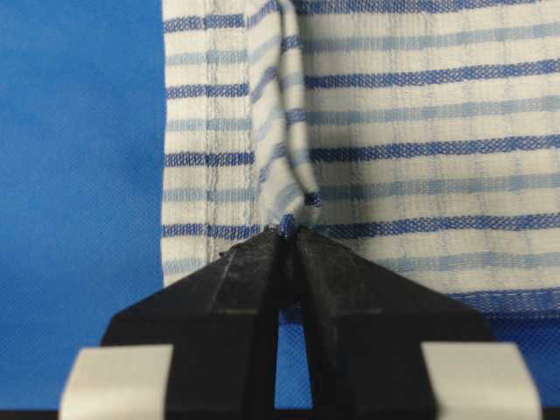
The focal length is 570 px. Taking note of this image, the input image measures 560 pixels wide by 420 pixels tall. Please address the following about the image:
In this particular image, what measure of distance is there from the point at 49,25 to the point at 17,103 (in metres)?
0.04

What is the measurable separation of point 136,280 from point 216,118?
7.0cm

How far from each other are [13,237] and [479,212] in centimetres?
17.8

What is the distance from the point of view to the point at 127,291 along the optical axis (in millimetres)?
217

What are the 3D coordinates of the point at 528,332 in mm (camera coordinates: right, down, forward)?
(86, 39, 194)

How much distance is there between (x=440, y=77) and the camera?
0.20 metres

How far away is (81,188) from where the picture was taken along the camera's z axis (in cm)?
22.5

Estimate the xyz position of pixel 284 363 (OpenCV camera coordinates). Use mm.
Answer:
(3, 52, 202)

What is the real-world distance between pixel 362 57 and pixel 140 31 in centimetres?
9.5

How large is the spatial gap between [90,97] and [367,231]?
0.411ft

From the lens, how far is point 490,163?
0.631 ft

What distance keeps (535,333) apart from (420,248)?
1.95 inches

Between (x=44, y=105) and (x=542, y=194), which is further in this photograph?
(x=44, y=105)

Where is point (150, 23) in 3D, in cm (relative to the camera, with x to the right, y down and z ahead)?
(-5.2, -8.0, 23.2)

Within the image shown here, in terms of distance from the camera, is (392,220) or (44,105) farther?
(44,105)

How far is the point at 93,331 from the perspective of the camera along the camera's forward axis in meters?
0.22

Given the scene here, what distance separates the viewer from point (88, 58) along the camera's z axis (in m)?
0.23

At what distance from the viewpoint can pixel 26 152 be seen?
23.3 cm

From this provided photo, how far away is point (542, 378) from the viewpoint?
0.618 ft

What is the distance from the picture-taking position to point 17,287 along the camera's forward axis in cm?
22.5
